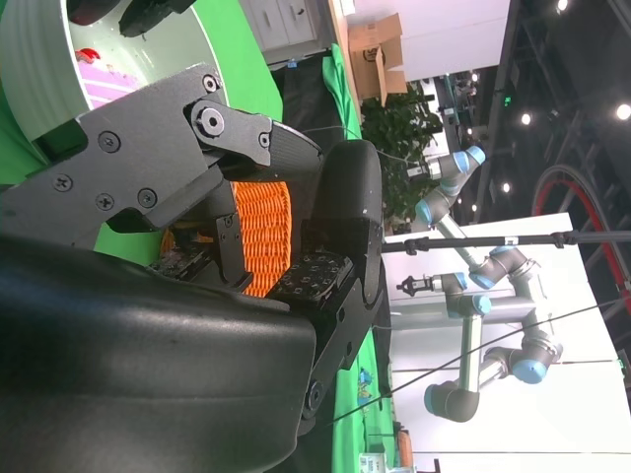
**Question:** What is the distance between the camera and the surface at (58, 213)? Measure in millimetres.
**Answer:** 86 mm

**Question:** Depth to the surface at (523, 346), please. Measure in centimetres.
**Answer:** 158.1 cm

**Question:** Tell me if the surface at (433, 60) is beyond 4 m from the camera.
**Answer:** nope

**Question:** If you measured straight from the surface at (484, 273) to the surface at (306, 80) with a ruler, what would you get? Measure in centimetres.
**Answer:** 112.0 cm

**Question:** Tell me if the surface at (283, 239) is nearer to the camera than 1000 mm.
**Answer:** yep

